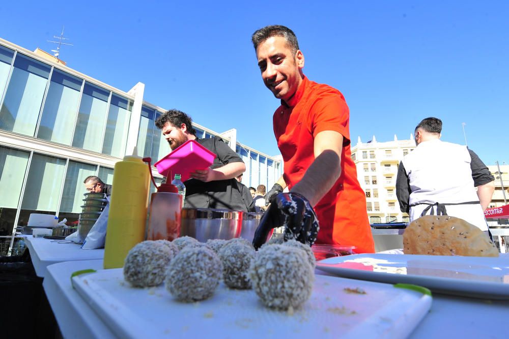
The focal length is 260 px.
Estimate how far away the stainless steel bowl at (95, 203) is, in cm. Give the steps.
Edge pixels: (83, 201), (107, 203)
Real size ≈ 15.1 cm
Apparent size = sqrt((107 - 83)^2 + (203 - 201)^2) = 24 px
Distance from the camera = focal length * real size / apparent size = 260 * 15.1 / 24 = 163.6 cm
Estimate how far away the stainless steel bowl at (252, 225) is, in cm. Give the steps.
Edge pixels: (263, 212), (250, 243)
Real size ≈ 15.8 cm
Apparent size = sqrt((263 - 250)^2 + (243 - 212)^2) = 34 px
Distance from the camera = focal length * real size / apparent size = 260 * 15.8 / 34 = 120.8 cm
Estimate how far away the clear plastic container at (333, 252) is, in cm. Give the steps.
Edge pixels: (313, 253), (353, 246)
Real size ≈ 15.3 cm
Apparent size = sqrt((353 - 313)^2 + (253 - 246)^2) = 41 px
Distance from the camera = focal length * real size / apparent size = 260 * 15.3 / 41 = 97.0 cm
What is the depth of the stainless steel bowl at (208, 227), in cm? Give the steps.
Edge pixels: (181, 224), (241, 227)
Real size ≈ 24.2 cm
Apparent size = sqrt((241 - 181)^2 + (227 - 224)^2) = 60 px
Distance from the camera = focal length * real size / apparent size = 260 * 24.2 / 60 = 104.9 cm
